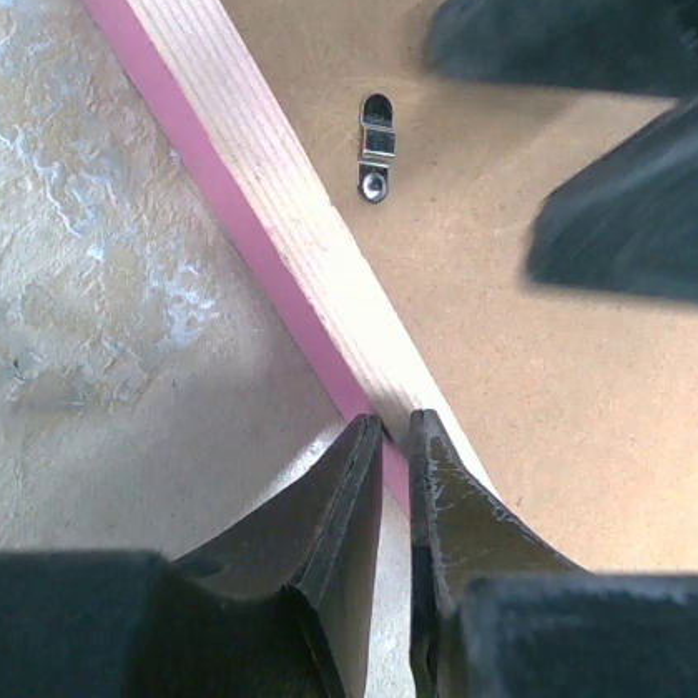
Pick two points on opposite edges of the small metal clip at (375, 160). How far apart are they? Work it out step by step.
Physical size ~ 2.3 cm
Edges: (374, 203), (379, 95)
Size in pixels = sqrt((379 - 374)**2 + (203 - 95)**2) = 108 px
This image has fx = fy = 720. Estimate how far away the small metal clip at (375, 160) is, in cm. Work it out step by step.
Distance = focal length * physical size / size in pixels = 720 * 2.3 / 108 = 15.3 cm
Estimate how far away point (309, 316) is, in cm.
14.2
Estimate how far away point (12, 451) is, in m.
0.125
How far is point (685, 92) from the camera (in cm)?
15.9
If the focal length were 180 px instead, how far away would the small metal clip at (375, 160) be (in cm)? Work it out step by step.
Distance = focal length * physical size / size in pixels = 180 * 2.3 / 108 = 3.8 cm
